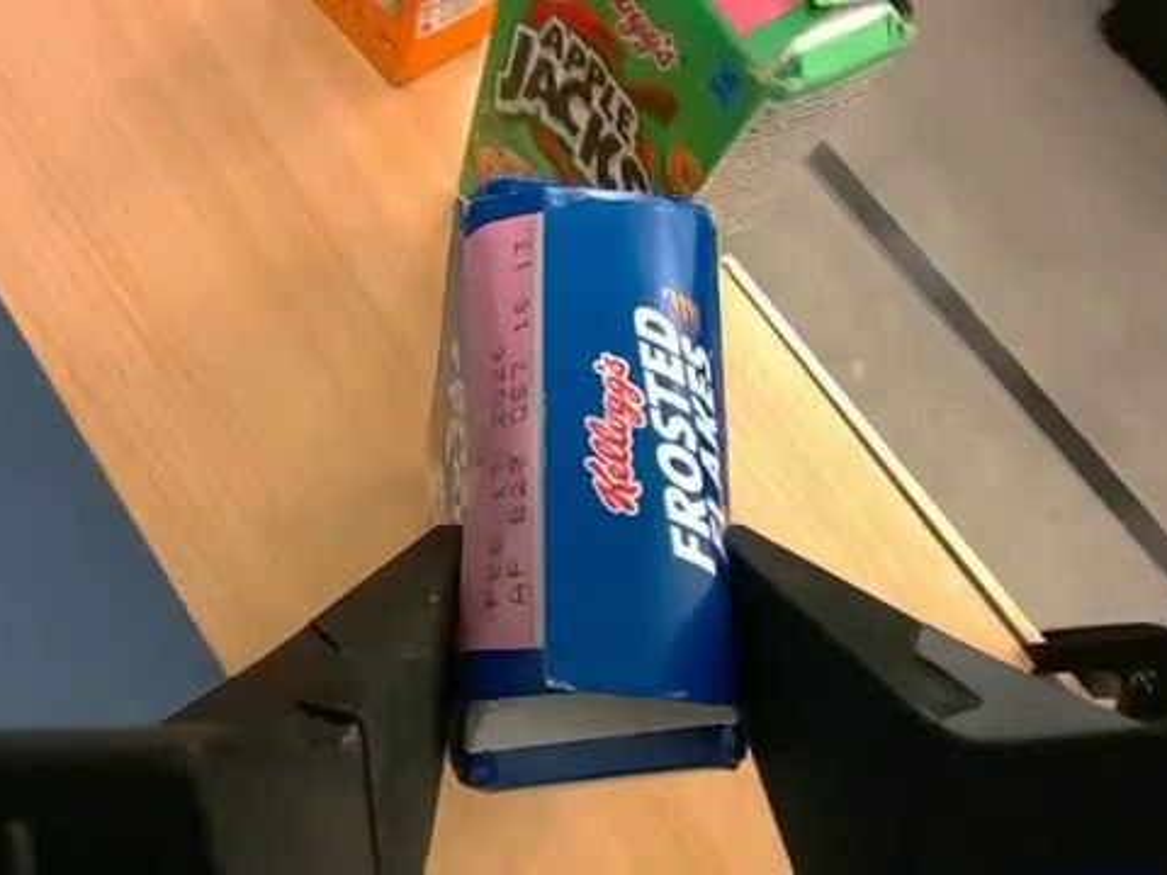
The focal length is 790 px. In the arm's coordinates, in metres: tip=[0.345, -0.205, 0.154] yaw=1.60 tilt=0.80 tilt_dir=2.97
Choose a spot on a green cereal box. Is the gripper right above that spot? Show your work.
Green cereal box: pixel (647, 96)
Going straight down, the gripper lands at: (608, 568)
Gap right in the picture ~ 0.014 m
Gap up in the picture ~ 0.100 m
Picture right, in the arm's axes = (cos(yaw), sin(yaw)) = (cos(1.60), sin(1.60)) = (-0.029, 1.000)
Picture up, in the arm's axes = (-sin(yaw), cos(yaw)) = (-1.000, -0.029)
Move = gap right * picture right + gap up * picture up = 0.014 * (-0.029, 1.000) + 0.100 * (-1.000, -0.029) = (-0.100, 0.011) m
Goal = tip + move = (0.345, -0.205) + (-0.100, 0.011) = (0.245, -0.194) m
Distance to move = sqrt((-0.100)**2 + 0.011**2) = 0.101 m
Lined up (within 0.02 m)? 0.101 >= 0.02, so no
